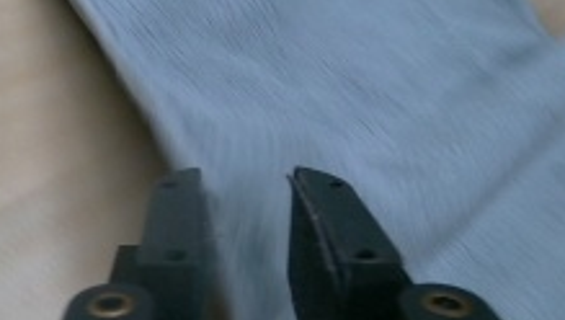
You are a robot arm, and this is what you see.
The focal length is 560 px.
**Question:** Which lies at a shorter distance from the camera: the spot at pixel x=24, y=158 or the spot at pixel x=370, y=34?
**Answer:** spot at pixel x=24, y=158

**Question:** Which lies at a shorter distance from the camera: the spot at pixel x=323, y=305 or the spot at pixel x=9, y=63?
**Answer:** spot at pixel x=323, y=305

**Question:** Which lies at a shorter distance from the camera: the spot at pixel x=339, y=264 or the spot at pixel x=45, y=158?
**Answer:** spot at pixel x=339, y=264

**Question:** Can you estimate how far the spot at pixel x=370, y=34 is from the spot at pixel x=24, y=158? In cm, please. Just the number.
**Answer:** 19.6

